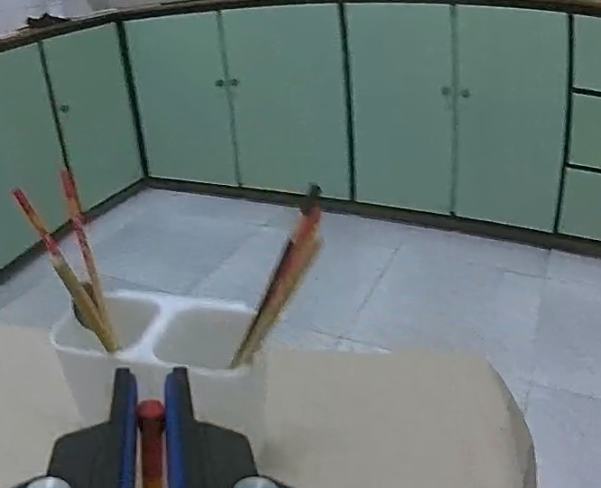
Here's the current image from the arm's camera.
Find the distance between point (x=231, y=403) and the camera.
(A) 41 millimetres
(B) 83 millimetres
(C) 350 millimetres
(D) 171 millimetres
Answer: (C)
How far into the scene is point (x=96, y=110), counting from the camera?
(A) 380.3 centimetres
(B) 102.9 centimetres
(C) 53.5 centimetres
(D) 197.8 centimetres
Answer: (D)
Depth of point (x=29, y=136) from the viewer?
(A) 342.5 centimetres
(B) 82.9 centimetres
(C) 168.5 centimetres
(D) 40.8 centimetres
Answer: (C)
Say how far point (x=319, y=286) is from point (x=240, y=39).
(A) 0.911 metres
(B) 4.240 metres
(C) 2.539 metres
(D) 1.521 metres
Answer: (A)
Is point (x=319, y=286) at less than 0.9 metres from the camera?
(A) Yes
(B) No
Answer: (B)
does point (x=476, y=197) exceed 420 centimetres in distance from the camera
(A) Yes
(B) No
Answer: (B)
